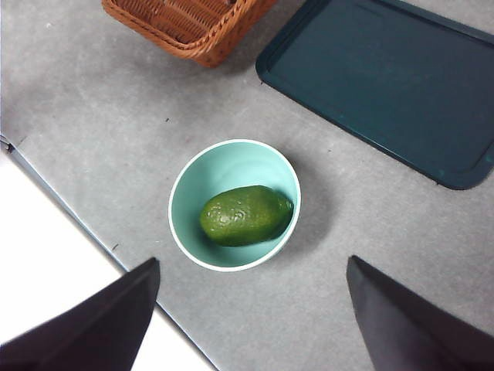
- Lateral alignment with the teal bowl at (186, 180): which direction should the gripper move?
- Left
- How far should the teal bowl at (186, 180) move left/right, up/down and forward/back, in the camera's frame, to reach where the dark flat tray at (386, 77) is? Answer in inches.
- Right 8.0 inches, up 4.3 inches and forward 1.7 inches
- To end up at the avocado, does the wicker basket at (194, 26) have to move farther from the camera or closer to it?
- Closer
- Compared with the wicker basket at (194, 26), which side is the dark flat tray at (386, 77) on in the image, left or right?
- Right
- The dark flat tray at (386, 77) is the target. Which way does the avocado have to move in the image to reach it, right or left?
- Right
